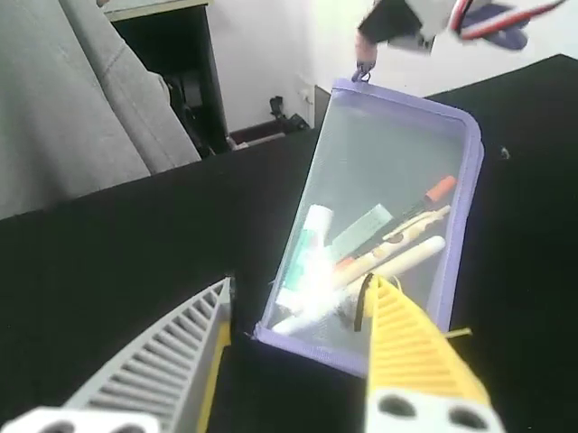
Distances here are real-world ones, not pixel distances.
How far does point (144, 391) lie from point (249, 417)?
24.1 centimetres

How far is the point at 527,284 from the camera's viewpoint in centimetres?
34.3

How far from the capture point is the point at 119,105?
0.531 meters

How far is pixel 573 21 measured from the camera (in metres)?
0.745

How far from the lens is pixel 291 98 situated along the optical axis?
5.734 feet

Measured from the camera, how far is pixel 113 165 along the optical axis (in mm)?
548

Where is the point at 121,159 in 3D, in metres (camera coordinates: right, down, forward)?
(-0.226, -0.079, 0.550)

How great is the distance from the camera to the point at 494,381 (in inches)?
11.12

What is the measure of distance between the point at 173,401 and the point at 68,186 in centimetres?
53.3

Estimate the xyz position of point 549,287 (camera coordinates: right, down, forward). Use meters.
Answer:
(0.214, 0.057, 0.337)

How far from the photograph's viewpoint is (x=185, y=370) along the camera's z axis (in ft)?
0.317

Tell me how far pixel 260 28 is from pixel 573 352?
1.537 metres

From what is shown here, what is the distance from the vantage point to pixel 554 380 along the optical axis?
0.894ft

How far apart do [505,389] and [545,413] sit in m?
0.027

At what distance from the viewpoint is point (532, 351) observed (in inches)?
11.59

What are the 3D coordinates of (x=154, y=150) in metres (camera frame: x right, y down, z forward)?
(-0.185, -0.094, 0.562)

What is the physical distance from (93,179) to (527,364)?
1.718ft

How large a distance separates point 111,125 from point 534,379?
523mm
